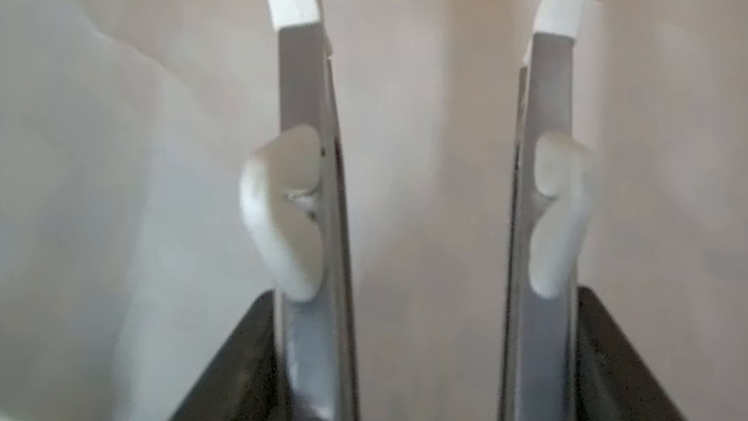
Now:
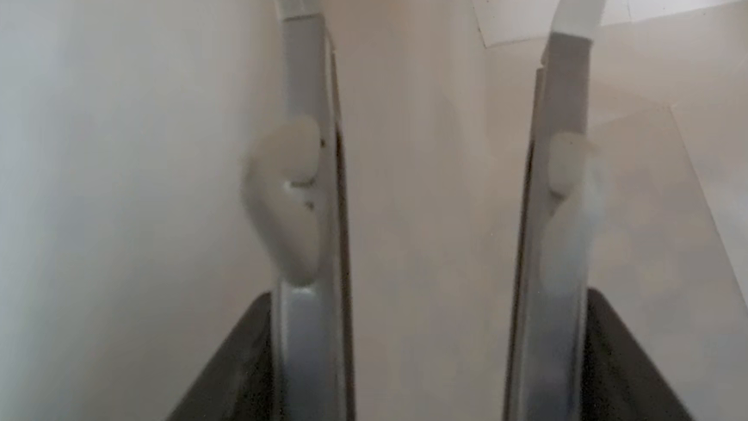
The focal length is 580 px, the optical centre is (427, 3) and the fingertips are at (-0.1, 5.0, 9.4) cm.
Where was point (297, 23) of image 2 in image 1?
[291, 33]
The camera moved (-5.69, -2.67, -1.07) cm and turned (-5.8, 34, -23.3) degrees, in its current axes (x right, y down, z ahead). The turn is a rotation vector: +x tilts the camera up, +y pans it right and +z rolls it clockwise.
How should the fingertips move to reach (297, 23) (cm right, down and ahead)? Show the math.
Match in image 1: (291, 33)
Lens distortion: small
With the camera's turn undone = (291, 33) rotated by (5.8, -34, 23.3) degrees = (-175, -199)
Shift in x = -175 - 297 = -472 px
Pixels from centre = -175 - 427 = -602 px
Depth = (focal length * move right - pixels from centre * move ahead) / shift = (580 * (-5.69) - (-602) * (-1.07)) / (-472) = (-3300.2 - 644.14) / (-472) = -3944.34 / (-472) = 8.4 cm
Right of the camera = (x - centre x) * depth / focal length = (297 - 427) * 8.4 / 580 = -1.9 cm
Down from the camera = (y - centre y) * depth / focal length = (23 - 3) * 8.4 / 580 = 0.3 cm
From the fingertips = (right, down, depth) - fingertips = (-1.9, 0.3, 8.4) - (-0.1, 5.0, 9.4) = (-1.8, -4.7, -1.0) cm
Is that point where the fingertips would close? no
